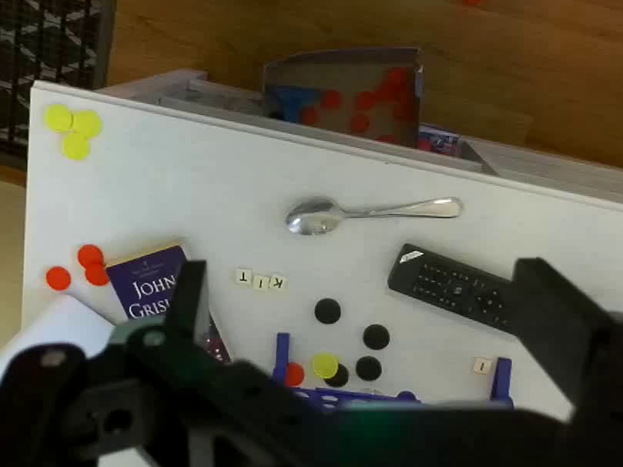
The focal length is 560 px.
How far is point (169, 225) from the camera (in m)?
0.69
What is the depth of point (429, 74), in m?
1.16
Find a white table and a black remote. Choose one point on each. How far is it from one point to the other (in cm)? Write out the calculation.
White table: at (191, 178), depth ≈ 66.0 cm
Black remote: at (453, 288), depth ≈ 62.4 cm
Offset in the image plane ≈ 31.9 cm
Depth offset = 66.0 - 62.4 = 3.6 cm
Total distance = sqrt(offset in the image plane^2 + depth offset^2) = sqrt(31.9^2 + 3.6^2) = 32.1 cm
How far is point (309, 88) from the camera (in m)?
1.14
